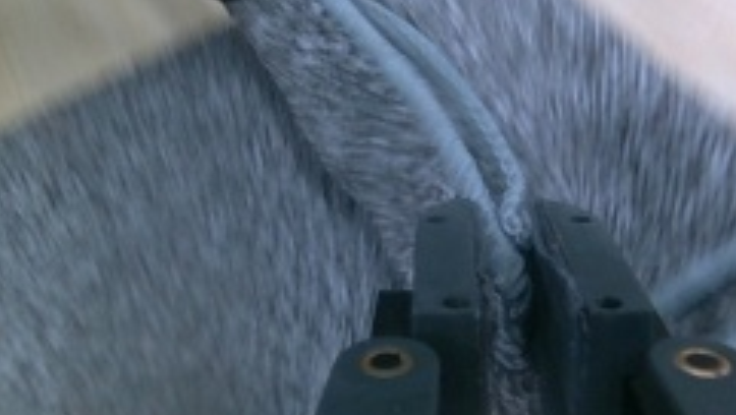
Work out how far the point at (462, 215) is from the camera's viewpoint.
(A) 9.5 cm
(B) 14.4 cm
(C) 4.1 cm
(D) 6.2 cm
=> A
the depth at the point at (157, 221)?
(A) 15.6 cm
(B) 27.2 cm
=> A
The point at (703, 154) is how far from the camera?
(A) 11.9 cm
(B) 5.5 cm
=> A
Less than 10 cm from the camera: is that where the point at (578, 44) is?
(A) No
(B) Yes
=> A
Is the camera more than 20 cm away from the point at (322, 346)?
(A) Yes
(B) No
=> B
